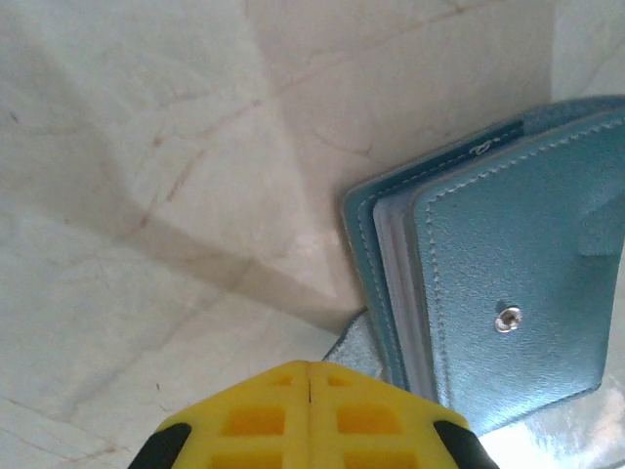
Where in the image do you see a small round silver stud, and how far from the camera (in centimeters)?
[508, 319], 11.3 centimeters

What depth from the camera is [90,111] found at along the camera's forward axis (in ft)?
0.24

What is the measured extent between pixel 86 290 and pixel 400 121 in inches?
3.40

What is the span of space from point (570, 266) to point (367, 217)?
6.7cm

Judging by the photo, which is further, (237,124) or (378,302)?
(378,302)

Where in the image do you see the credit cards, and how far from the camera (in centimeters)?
(391, 278), 10.5 centimeters

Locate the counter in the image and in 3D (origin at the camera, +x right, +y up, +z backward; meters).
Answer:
[146, 147], at (-0.034, 0.019, -0.080)

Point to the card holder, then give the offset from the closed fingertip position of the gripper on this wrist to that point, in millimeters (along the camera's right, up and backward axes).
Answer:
(488, 283), offset (49, 22, -12)

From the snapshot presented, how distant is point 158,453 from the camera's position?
56 millimetres

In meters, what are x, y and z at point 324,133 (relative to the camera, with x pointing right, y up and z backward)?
(0.004, 0.025, -0.092)

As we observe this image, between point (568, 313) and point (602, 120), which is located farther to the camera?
point (568, 313)

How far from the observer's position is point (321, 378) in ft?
0.26

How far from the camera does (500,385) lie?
0.12m

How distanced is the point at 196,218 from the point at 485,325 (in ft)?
0.28

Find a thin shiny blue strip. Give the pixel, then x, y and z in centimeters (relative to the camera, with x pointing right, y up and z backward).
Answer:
(344, 349), at (1.2, -3.5, -11.9)

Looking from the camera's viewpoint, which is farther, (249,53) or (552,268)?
(552,268)

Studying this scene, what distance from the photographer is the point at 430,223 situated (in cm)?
9.0

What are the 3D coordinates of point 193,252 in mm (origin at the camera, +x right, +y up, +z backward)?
(-28, -4, -93)

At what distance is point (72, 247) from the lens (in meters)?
0.08

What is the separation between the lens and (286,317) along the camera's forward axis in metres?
0.11

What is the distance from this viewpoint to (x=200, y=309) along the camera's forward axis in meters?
0.10

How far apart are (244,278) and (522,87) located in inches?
3.65
